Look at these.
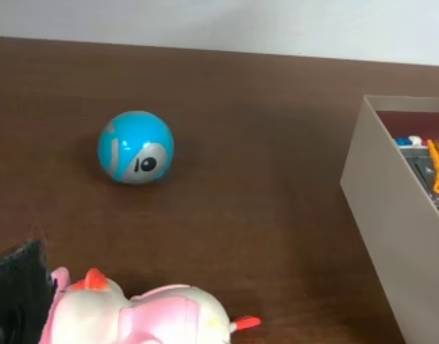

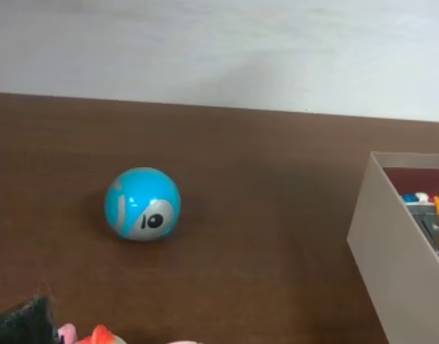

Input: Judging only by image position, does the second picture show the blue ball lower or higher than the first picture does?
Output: Lower
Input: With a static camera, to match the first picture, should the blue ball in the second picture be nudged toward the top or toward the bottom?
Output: Toward the top
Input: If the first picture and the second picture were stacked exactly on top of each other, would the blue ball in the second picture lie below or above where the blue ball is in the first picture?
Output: Below
